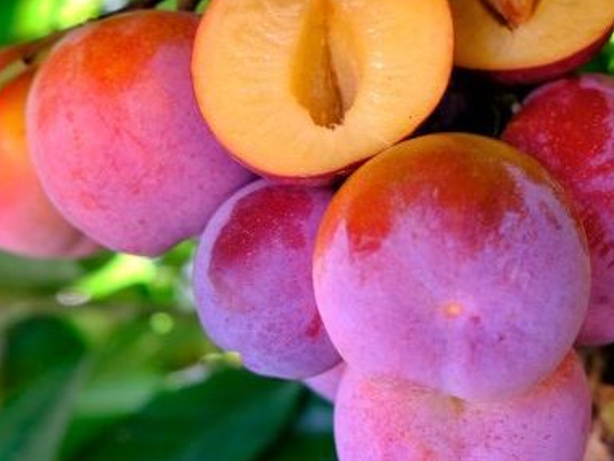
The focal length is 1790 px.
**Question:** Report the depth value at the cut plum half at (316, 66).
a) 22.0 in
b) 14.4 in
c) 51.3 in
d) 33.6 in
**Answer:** b

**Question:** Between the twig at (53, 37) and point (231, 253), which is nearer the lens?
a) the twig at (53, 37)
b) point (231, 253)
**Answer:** b

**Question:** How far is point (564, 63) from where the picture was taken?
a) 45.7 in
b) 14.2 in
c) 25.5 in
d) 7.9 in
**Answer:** b

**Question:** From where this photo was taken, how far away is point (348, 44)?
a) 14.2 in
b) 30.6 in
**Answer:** a

